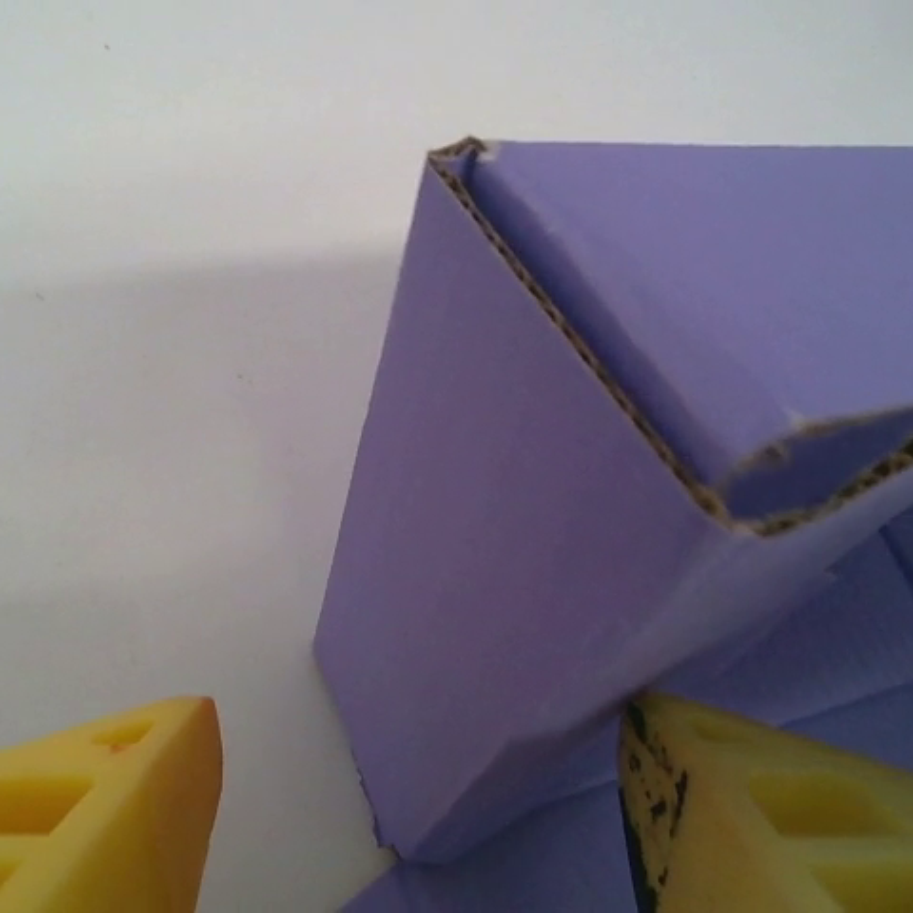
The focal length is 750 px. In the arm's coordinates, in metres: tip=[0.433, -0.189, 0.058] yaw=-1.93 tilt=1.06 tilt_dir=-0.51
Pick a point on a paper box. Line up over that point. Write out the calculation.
Paper box: at (674, 369)
Where the gripper would land: (423, 733)
Error right in the picture ≈ 0.004 m
Error up in the picture ≈ 0.013 m
Picture right, in the arm's axes = (cos(yaw), sin(yaw)) = (cos(-1.93), sin(-1.93)) = (-0.352, -0.936)
Picture up, in the arm's axes = (-sin(yaw), cos(yaw)) = (0.936, -0.352)
Move = error right · picture right + error up · picture up = 0.004 · (-0.352, -0.936) + 0.013 · (0.936, -0.352) = (0.011, -0.008) m
Goal = tip + move = (0.433, -0.189) + (0.011, -0.008) = (0.444, -0.197) m
Length of the move = √(0.011² + (-0.008)²) = 0.014 m
Lined up before moving (within 0.02 m)? 0.014 < 0.02, so yes
